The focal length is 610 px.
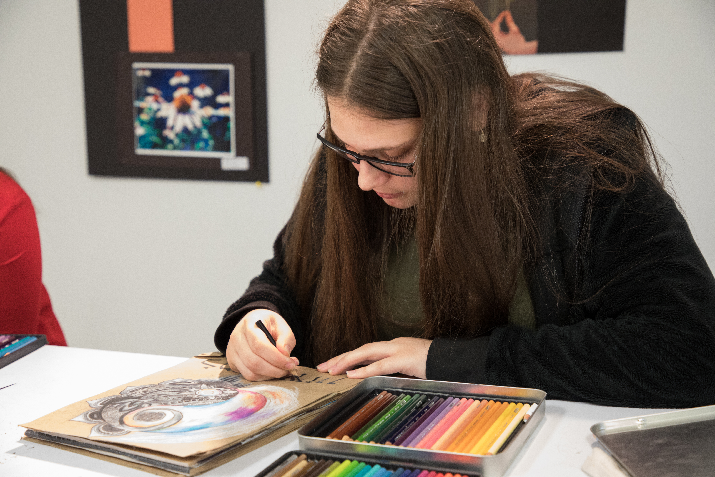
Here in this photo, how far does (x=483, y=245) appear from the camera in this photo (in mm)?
916

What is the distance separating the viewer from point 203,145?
7.54 ft

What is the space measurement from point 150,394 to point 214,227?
5.21 feet

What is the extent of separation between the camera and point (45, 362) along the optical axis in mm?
1025

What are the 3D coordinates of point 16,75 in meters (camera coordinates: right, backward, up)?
(-1.41, -2.51, 0.67)

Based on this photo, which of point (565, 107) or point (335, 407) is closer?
point (335, 407)

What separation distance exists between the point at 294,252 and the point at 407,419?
0.54m

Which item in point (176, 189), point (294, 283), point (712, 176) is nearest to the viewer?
point (294, 283)

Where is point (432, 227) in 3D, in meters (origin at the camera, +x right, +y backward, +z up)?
(0.11, -0.92, 0.02)

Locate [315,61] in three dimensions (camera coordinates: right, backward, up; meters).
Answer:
(-0.07, -1.03, 0.30)

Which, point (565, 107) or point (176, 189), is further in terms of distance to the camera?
point (176, 189)

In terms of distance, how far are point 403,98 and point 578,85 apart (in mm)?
414

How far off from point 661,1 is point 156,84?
1745mm

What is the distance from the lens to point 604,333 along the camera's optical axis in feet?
2.81

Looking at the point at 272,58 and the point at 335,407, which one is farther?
the point at 272,58

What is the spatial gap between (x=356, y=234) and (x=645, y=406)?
525 millimetres

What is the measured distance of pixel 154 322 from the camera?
2520 millimetres

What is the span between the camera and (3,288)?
131 centimetres

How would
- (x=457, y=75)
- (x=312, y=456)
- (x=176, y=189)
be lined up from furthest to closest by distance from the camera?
1. (x=176, y=189)
2. (x=457, y=75)
3. (x=312, y=456)

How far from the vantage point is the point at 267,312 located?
1041mm

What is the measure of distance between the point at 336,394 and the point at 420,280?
0.25 metres

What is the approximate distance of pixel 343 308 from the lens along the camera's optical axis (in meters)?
1.08

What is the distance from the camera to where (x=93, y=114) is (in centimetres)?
241
